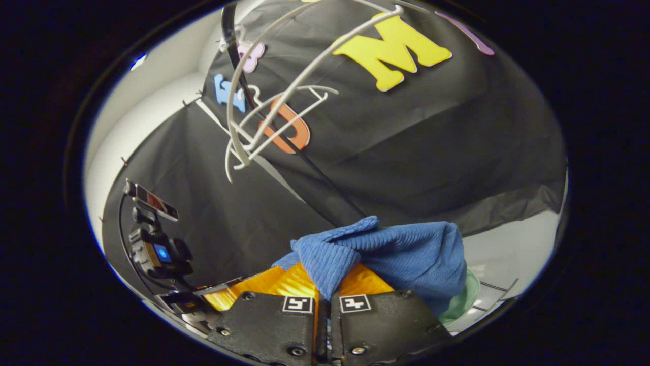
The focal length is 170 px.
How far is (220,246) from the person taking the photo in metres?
0.858

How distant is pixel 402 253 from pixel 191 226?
1.106m

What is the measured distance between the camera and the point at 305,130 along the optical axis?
2.119 feet

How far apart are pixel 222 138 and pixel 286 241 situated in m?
0.801

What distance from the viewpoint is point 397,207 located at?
2.447 feet

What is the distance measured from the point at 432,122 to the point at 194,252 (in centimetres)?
146.8

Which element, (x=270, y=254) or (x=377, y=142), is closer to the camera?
(x=377, y=142)

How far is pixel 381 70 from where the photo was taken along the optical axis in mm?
372

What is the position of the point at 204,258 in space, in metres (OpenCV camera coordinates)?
(-0.815, 0.545, 0.771)

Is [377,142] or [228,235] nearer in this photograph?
[377,142]

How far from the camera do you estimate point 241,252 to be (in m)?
0.942

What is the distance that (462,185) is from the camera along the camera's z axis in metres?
0.527

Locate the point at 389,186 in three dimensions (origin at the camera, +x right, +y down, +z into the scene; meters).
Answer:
(0.281, -0.004, 0.681)

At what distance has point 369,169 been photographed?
0.663 metres

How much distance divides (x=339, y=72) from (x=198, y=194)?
3.405ft

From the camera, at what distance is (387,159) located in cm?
60.0

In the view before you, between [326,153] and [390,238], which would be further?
[326,153]

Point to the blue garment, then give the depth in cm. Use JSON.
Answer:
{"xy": [396, 254], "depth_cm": 11.3}
